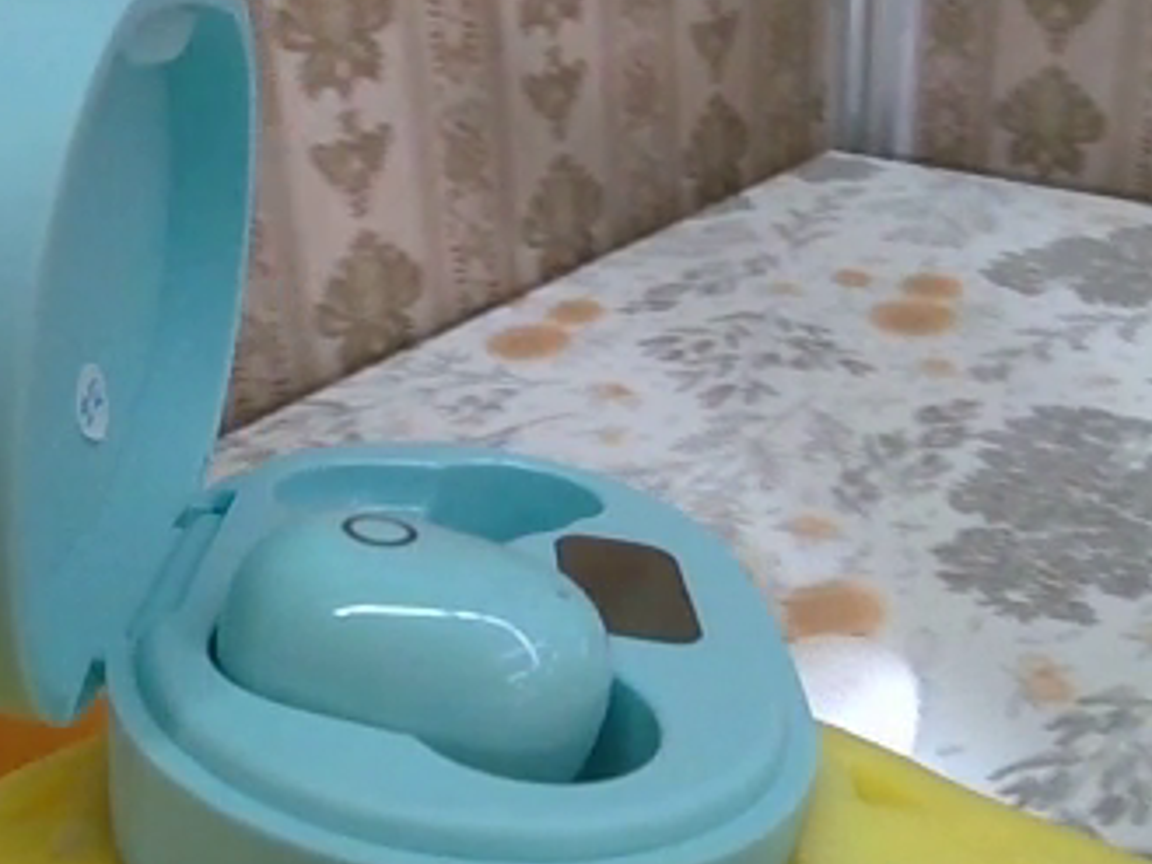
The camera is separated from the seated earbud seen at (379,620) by 6.8 cm.
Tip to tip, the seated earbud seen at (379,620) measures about 2.0 cm.
